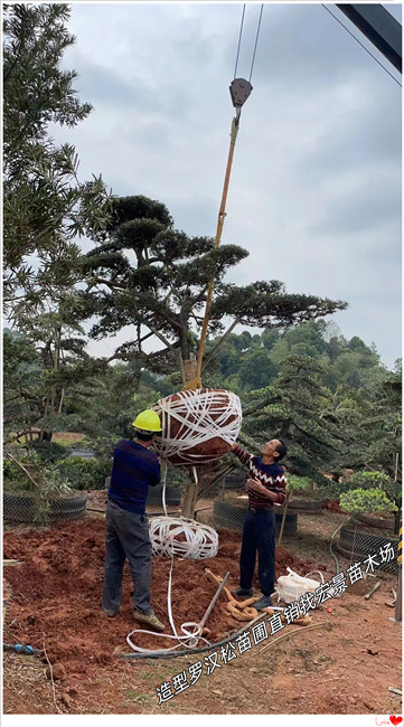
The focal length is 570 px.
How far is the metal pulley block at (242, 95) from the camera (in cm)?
423.4
